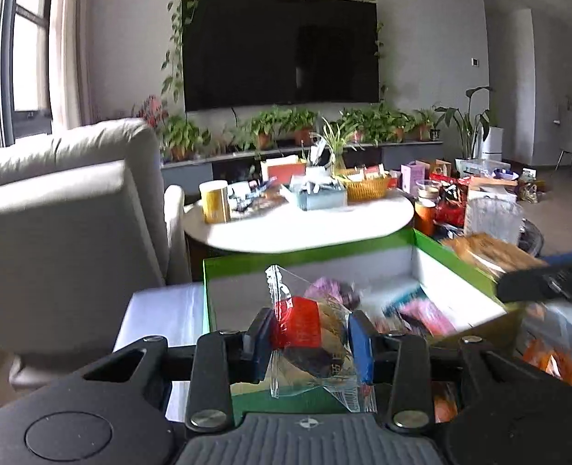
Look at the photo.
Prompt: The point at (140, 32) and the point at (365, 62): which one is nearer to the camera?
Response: point at (140, 32)

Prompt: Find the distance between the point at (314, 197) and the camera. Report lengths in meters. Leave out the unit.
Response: 1.06

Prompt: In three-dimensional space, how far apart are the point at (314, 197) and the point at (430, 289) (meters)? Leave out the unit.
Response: 0.67

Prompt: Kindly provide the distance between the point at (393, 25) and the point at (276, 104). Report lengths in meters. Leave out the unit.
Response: 1.32

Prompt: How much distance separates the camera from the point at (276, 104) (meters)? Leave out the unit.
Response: 2.57

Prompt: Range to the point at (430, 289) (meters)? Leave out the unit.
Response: 0.42

